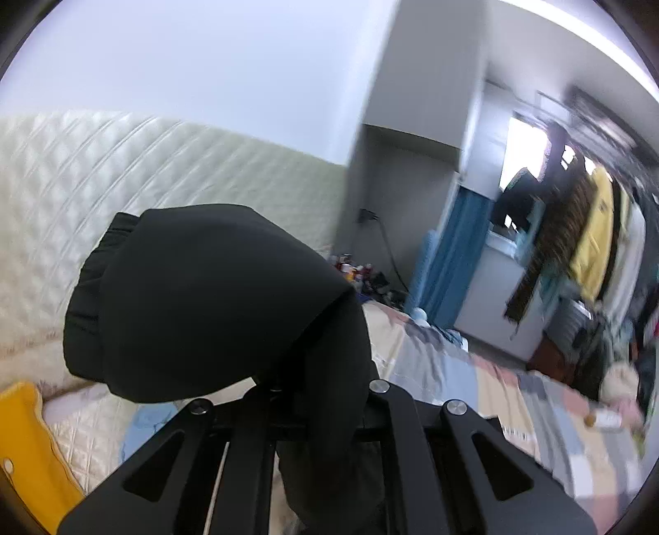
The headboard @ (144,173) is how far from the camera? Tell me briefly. Roughly 331 mm from the viewpoint.
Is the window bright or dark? The window is very bright and looks overexposed.
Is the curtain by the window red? No, the curtain is blue.
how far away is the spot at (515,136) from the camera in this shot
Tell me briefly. Maybe 1425 mm.
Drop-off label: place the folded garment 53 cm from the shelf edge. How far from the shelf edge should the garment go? The garment should go 53 cm from the shelf edge.
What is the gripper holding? It is holding a piece of black fabric.
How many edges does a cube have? A cube has 12 edges.
